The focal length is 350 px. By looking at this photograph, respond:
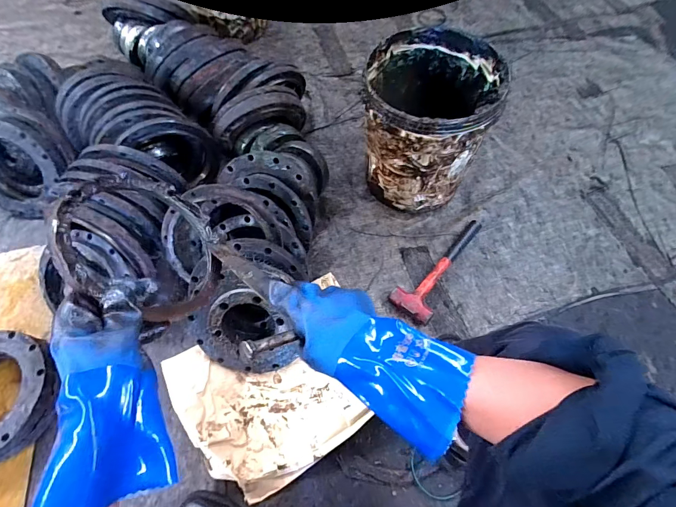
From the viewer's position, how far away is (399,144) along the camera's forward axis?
0.71m

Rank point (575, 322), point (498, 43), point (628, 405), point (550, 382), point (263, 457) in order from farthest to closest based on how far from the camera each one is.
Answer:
point (498, 43), point (575, 322), point (263, 457), point (550, 382), point (628, 405)

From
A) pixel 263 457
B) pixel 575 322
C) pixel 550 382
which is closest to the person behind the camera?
pixel 550 382

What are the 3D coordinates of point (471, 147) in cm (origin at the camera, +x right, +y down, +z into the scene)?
(28.0, -22.1, 73.3)

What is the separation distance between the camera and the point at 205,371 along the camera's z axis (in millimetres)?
711

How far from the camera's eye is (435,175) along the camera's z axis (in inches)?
30.78

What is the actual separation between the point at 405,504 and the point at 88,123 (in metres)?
1.01

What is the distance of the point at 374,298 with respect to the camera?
81.0cm

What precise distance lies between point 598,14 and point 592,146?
63.0cm

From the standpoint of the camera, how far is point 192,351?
73.1 centimetres

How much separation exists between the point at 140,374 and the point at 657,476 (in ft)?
1.28

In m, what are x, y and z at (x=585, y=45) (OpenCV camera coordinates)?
(0.809, -0.681, 1.145)

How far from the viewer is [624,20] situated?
117.5 cm

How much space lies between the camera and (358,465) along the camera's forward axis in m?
0.67

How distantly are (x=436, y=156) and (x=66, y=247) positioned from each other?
24.93 inches

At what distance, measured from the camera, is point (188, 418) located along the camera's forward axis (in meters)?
0.64

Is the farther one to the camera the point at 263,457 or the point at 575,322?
the point at 575,322

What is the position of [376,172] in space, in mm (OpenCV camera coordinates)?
(93, -195, 846)

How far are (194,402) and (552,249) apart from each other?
2.803ft

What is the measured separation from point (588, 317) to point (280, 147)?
79.3 centimetres

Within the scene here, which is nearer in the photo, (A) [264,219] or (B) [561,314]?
(A) [264,219]

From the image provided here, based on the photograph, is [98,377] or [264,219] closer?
[98,377]

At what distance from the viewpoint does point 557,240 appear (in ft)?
2.77
